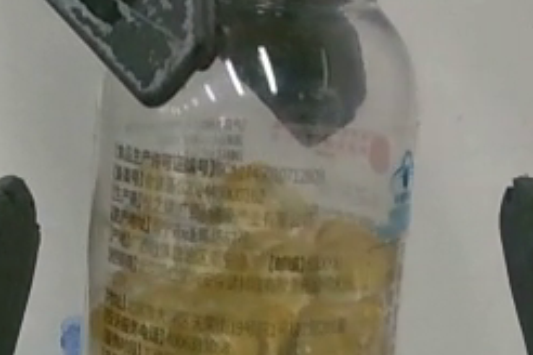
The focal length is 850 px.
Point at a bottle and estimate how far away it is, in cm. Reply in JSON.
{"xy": [254, 198], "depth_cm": 11.4}
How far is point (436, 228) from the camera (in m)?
0.39
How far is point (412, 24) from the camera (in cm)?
45.9
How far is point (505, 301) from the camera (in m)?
0.37
